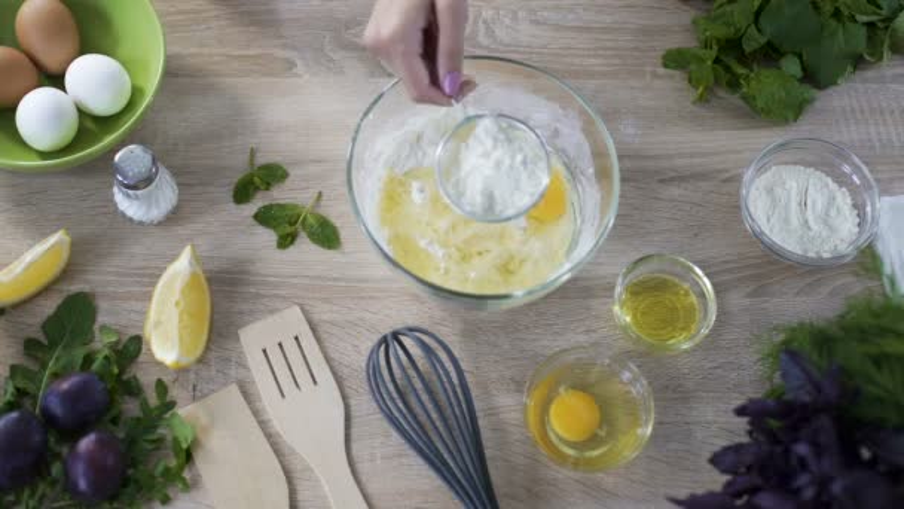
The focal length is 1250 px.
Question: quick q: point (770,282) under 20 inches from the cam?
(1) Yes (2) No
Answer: (2) No

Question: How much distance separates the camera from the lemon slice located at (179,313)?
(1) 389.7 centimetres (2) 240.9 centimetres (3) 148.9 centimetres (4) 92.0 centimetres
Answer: (4) 92.0 centimetres

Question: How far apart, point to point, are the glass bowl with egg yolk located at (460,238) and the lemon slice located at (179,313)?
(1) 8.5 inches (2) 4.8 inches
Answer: (1) 8.5 inches

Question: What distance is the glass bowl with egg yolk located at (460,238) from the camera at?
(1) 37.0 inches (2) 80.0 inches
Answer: (1) 37.0 inches

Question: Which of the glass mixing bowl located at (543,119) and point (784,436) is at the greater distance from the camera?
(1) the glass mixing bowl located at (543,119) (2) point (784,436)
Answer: (1) the glass mixing bowl located at (543,119)

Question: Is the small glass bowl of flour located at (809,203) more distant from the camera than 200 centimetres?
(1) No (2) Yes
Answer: (1) No

